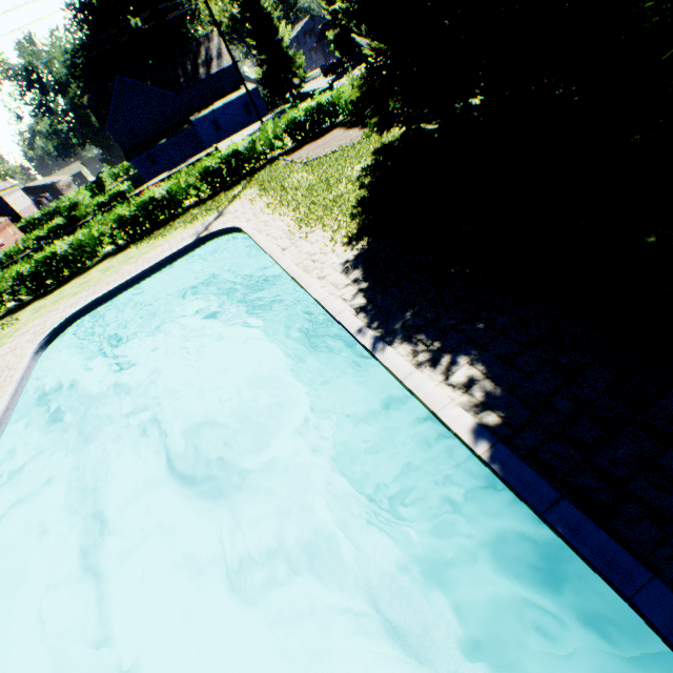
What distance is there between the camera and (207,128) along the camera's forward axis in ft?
152

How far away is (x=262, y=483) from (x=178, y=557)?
89.5 inches

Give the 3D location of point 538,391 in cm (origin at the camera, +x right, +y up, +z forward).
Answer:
(270, -74, 449)

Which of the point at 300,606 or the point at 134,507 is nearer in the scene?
the point at 300,606

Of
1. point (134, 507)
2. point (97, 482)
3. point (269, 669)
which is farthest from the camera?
point (97, 482)

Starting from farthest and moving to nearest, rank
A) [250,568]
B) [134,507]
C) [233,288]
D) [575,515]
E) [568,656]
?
[233,288] > [134,507] > [250,568] > [568,656] > [575,515]

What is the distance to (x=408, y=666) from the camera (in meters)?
4.65

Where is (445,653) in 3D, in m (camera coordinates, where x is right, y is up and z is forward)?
(1.49, -4.33, 4.59)

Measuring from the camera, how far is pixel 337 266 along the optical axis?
9.01 metres

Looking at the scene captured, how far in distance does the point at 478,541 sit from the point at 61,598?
940 centimetres

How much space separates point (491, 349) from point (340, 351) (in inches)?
221

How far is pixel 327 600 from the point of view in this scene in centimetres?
561

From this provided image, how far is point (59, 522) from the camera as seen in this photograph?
979 centimetres

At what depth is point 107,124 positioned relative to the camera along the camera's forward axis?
45.0m

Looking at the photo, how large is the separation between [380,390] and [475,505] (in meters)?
3.24

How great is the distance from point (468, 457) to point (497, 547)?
1642 millimetres

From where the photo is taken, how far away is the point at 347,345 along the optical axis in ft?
28.0

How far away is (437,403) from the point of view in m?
4.89

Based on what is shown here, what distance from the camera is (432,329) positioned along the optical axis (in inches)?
238

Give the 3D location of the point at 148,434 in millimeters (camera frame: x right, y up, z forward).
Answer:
(-6249, -3273, 11203)

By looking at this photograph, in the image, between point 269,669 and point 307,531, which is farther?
point 307,531

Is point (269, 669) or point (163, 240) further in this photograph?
point (163, 240)

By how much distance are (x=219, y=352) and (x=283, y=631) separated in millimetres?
9686
